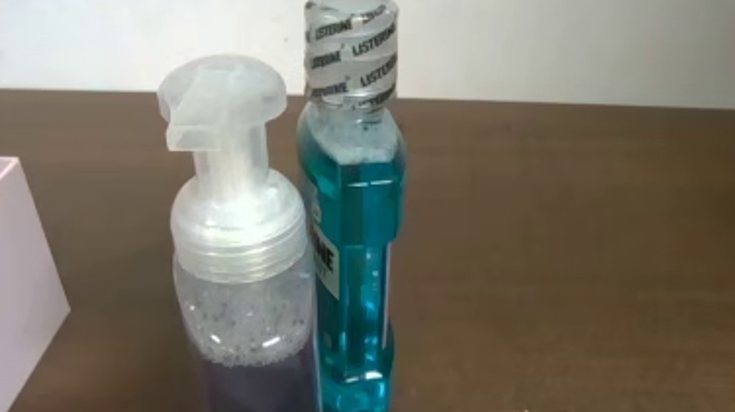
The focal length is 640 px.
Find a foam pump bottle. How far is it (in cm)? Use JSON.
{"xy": [240, 234], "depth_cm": 18.1}
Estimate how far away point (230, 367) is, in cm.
19.2
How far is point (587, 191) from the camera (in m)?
0.469
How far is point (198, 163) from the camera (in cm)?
17.7
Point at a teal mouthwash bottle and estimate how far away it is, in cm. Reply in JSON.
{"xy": [349, 130], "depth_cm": 21.4}
